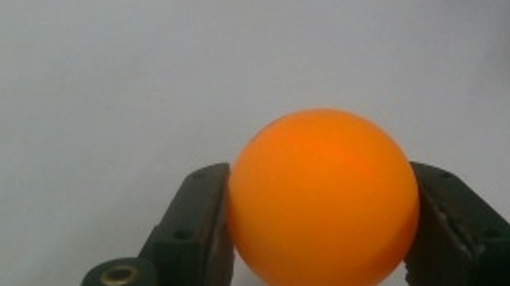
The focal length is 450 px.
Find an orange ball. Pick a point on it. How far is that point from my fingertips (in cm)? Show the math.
Where the fingertips would meet: pixel (312, 201), depth ≈ 11.4 cm
Orange ball: pixel (324, 188), depth ≈ 6.8 cm
Ahead = object depth - fingertip depth = 6.8 - 11.4 = -4.6 cm
Right of the fingertips ≈ -0.2 cm
Down from the fingertips ≈ -0.5 cm
Total distance = √(ahead² + right² + down²) = √((-4.6)² + (-0.2)² + (-0.5)²) = 4.6 cm
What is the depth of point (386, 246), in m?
0.072
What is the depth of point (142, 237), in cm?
14.5
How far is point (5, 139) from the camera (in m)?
0.155
